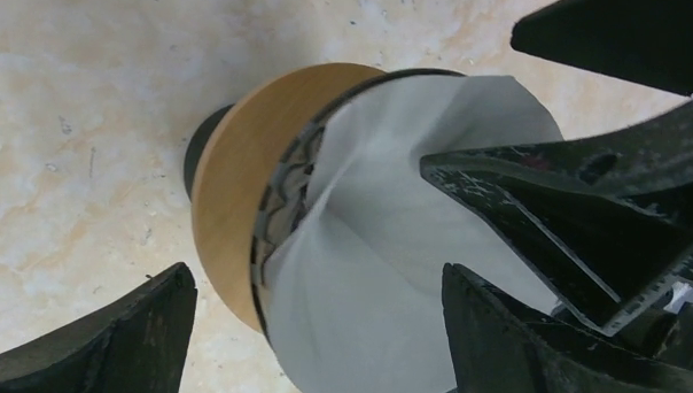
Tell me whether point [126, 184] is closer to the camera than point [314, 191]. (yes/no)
no
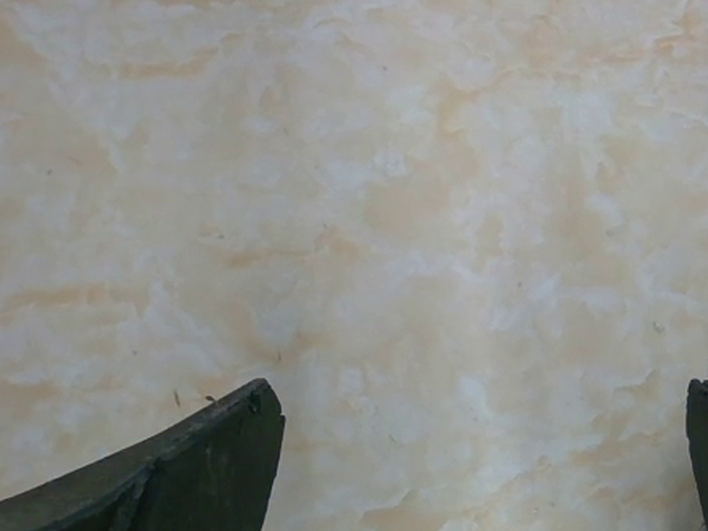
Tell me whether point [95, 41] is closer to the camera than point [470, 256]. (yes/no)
no
